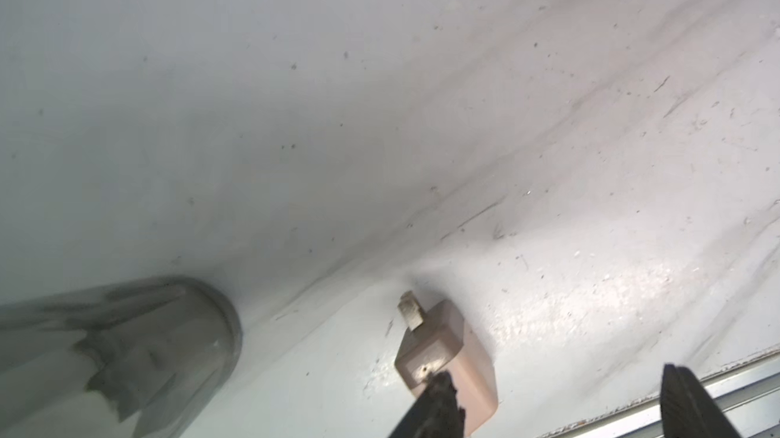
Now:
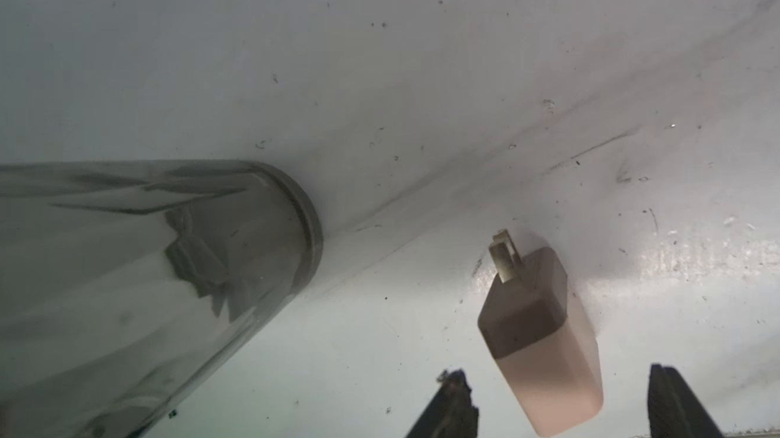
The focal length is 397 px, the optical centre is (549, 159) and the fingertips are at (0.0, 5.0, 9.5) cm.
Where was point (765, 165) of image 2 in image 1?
[594, 210]
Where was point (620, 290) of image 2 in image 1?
[507, 321]
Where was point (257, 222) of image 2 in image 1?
[185, 327]
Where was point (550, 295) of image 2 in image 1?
[452, 334]
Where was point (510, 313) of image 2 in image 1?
[420, 351]
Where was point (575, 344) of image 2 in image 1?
[477, 372]
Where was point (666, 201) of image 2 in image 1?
[531, 248]
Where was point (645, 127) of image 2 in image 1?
[509, 196]
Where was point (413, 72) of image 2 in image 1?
[320, 180]
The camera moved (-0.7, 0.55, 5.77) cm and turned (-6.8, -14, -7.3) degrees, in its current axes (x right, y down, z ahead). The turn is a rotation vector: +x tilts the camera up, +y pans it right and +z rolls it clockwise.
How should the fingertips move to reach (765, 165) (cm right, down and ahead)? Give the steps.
Match in image 1: (594, 210)
Lens distortion: small
Without the rotation = (594, 210) rotated by (6.8, 14, 7.3) degrees = (692, 176)
Disparity in x = 692 - 765 = -73 px
Pixels from centre = 692 - 549 = 143 px
Depth = (focal length · move right - pixels from centre · move ahead) / disparity = (397 · (-0.7) - 143 · 5.77) / (-73) = (-277.9 - 825.11) / (-73) = -1103.01 / (-73) = 15.1 cm
Right of the camera = (x - centre x) · depth / focal length = (765 - 549) · 15.1 / 397 = 8.2 cm
Down from the camera = (y - centre y) · depth / focal length = (165 - 159) · 15.1 / 397 = 0.2 cm
Offset = (right, down, depth) - fingertips = (8.2, 0.2, 15.1) - (0.0, 5.0, 9.5) = (8.2, -4.8, 5.6) cm
Between the fingers? no
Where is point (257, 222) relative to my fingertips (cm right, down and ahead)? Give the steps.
Match in image 1: (185, 327)
Lens distortion: small
Without the rotation = (185, 327) rotated by (6.8, 14, 7.3) degrees = (330, 219)
Disparity in x = 330 - 257 = 73 px
Pixels from centre = 330 - 549 = -219 px
Depth = (focal length · move right - pixels from centre · move ahead) / disparity = (397 · (-0.7) - (-219) · 5.77) / 73 = (-277.9 - (-1263.63)) / 73 = 985.73 / 73 = 13.5 cm
Right of the camera ≈ -10.0 cm
Down from the camera ≈ 2.0 cm
Offset = (right, down, depth) - fingertips = (-10.0, 2.0, 13.5) - (0.0, 5.0, 9.5) = (-10.0, -3.0, 4.0) cm
Between the fingers? no
